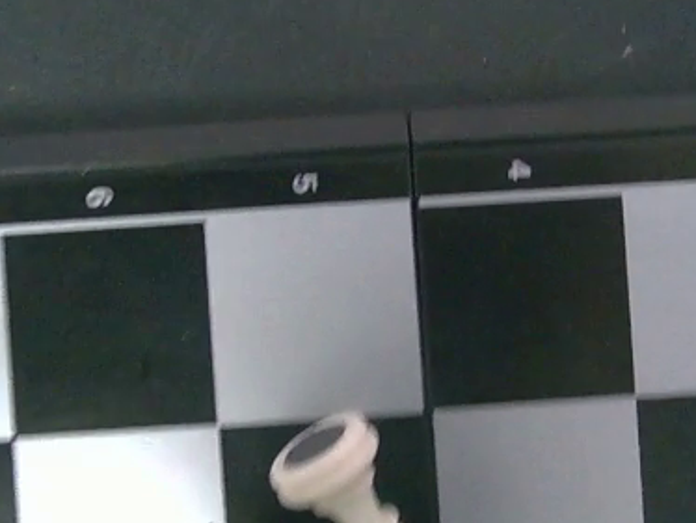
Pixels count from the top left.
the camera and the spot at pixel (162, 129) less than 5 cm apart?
No.
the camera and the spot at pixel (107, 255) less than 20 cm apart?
Yes.
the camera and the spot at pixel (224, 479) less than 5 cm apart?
No.
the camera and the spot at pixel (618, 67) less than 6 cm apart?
No.
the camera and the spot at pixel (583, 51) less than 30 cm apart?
Yes.
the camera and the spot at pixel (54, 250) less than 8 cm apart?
No.
